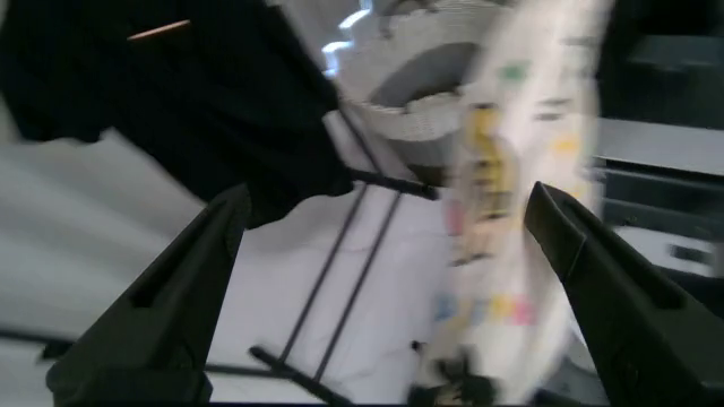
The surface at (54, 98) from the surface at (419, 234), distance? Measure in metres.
0.98
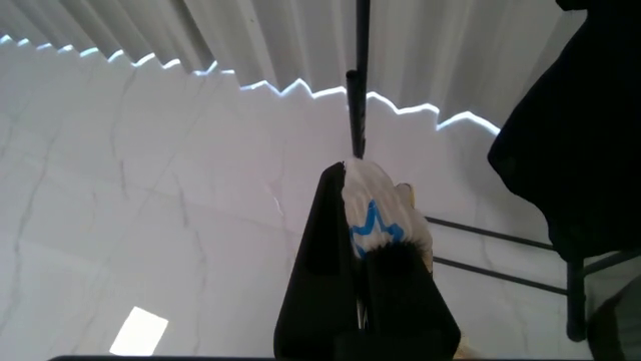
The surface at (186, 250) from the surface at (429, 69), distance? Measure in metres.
1.17
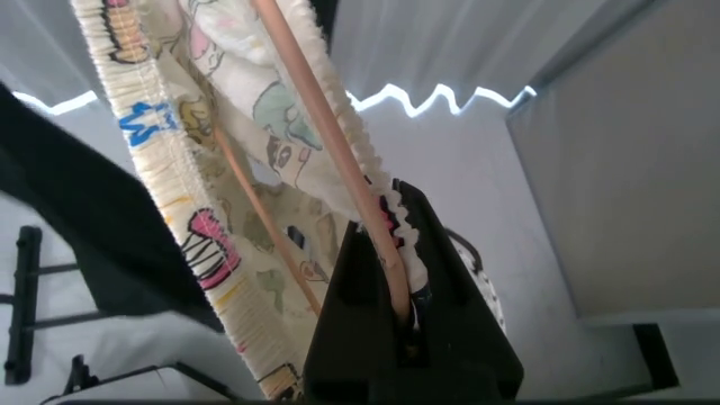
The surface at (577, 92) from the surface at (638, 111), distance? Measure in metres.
0.21
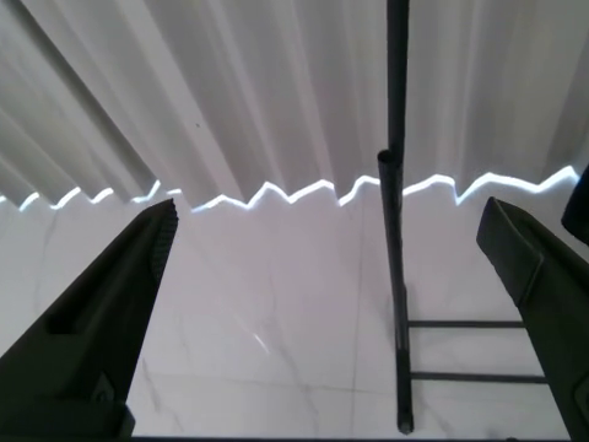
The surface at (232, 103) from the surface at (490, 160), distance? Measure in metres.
0.82
